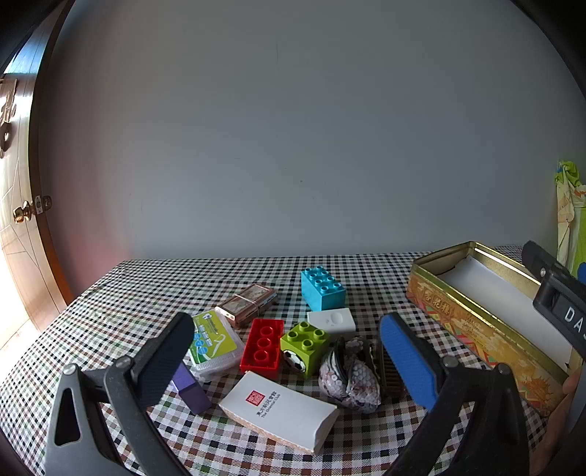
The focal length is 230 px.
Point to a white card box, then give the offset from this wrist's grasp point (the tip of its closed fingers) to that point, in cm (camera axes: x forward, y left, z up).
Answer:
(278, 409), offset (-0.2, 0.5, -7.8)

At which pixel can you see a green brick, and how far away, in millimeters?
(303, 346), 169 millimeters

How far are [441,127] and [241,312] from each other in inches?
19.26

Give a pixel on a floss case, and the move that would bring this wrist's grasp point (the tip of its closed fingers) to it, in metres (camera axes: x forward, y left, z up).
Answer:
(214, 340), offset (0.067, 0.069, -0.054)

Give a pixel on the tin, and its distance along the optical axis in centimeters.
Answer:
[472,325], 16.8 centimeters

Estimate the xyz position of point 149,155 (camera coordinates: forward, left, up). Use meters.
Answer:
(0.402, 0.304, 0.206)

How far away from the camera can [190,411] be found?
0.143 meters

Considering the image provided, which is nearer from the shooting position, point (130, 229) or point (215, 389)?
point (215, 389)

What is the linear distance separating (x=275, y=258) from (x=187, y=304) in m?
0.191

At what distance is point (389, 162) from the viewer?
369 millimetres

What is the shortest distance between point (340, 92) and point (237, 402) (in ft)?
1.513

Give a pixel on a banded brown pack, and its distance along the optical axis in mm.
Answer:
(247, 304), 269 mm

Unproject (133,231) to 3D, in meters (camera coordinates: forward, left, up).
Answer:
(0.472, 0.386, 0.044)

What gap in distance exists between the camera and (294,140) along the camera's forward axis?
37.3cm

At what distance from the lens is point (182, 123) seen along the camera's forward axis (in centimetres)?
37.3

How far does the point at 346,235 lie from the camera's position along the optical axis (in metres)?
0.430

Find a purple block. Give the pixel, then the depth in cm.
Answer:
(190,390), 13.4 cm

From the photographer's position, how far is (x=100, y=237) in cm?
49.3

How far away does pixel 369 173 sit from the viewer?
381 millimetres

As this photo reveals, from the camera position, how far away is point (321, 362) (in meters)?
0.176

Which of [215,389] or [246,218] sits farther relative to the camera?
[246,218]

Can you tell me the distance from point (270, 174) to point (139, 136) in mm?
329
